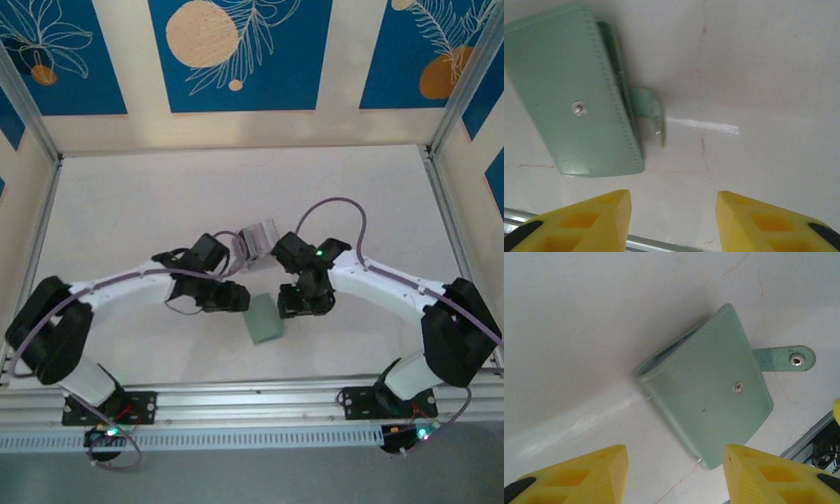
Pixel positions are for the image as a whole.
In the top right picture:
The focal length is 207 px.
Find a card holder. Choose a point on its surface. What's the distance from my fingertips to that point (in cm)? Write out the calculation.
Where the fingertips would meet: pixel (673, 200), depth ≈ 9.4 cm
Card holder: pixel (577, 120), depth ≈ 12.7 cm
Forward = object depth - fingertip depth = 12.7 - 9.4 = 3.3 cm
Right of the fingertips ≈ -5.9 cm
Down from the fingertips ≈ -3.7 cm
Straight-line distance = √(forward² + right² + down²) = √(3.3² + (-5.9)² + (-3.7)²) = 7.7 cm
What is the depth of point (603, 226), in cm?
6.2
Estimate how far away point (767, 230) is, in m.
0.072
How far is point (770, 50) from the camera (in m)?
0.114
